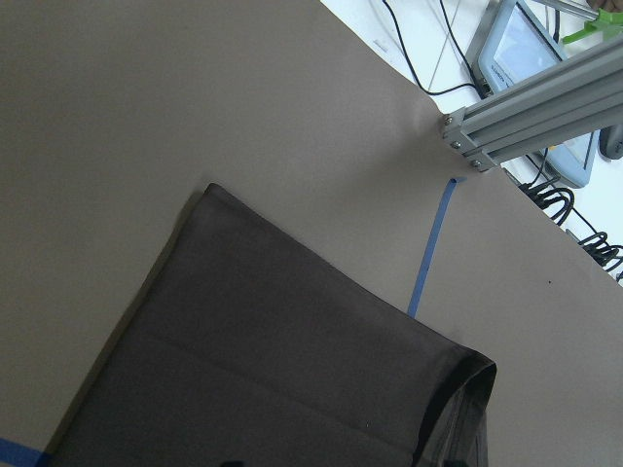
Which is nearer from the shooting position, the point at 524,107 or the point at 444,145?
the point at 524,107

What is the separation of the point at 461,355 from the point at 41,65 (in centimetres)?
40.3

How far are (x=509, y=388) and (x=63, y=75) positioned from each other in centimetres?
46.9

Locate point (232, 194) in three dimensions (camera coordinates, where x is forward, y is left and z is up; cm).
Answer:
(32.8, 5.8, 3.0)

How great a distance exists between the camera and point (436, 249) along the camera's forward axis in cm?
43.3

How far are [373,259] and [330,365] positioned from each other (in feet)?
0.320

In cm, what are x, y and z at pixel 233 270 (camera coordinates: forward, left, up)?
(31.6, 5.5, -2.4)

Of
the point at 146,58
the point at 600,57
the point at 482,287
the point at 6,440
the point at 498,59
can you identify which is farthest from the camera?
the point at 498,59

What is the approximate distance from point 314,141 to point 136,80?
143 millimetres

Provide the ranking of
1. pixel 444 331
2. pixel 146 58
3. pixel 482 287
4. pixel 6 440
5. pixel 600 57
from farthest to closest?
pixel 482 287, pixel 444 331, pixel 600 57, pixel 146 58, pixel 6 440

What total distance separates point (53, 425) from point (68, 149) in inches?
6.24

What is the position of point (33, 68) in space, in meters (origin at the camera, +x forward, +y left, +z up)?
(0.271, 0.167, 0.101)

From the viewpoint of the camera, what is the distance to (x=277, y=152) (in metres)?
0.355

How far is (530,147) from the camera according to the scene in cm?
42.6

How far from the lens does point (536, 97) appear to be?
377 millimetres

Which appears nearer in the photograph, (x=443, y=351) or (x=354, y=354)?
(x=354, y=354)

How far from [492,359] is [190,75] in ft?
1.240

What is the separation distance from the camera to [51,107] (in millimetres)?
272

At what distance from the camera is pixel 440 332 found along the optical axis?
0.417 m

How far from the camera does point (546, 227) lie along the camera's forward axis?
21.46 inches

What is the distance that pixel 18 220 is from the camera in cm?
25.3

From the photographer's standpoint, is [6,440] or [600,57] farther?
[600,57]

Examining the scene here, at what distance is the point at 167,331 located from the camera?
28.5cm
